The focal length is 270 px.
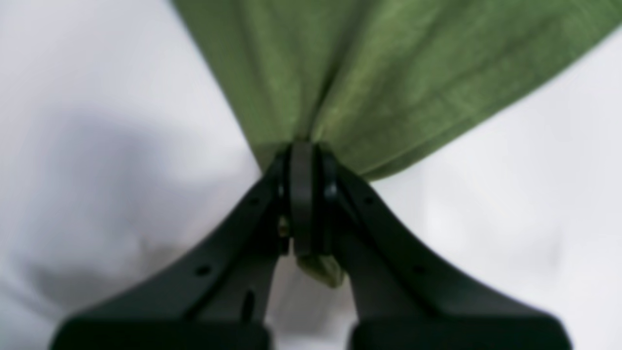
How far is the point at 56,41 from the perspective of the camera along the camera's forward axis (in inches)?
5.41

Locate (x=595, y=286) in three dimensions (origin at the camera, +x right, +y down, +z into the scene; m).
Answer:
(0.155, 0.061, 0.143)

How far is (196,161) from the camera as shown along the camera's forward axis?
14.2cm

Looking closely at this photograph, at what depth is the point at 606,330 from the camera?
139 millimetres

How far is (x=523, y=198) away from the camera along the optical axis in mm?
148

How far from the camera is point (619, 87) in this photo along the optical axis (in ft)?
0.48

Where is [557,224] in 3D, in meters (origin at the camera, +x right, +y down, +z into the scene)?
(0.137, 0.027, 0.146)

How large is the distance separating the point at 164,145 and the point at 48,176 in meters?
0.06

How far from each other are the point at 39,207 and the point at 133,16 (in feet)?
0.37

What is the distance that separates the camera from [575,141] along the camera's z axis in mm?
148

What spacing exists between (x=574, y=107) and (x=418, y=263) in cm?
16.3

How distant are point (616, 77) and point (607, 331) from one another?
0.14 metres

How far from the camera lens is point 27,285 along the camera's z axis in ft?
0.46

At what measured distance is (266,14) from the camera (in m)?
0.13

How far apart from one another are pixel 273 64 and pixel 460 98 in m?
0.10

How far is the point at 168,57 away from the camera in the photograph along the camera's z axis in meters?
0.14

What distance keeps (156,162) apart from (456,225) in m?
0.17

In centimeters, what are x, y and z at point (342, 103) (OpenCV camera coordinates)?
(1.5, -3.4, 12.6)
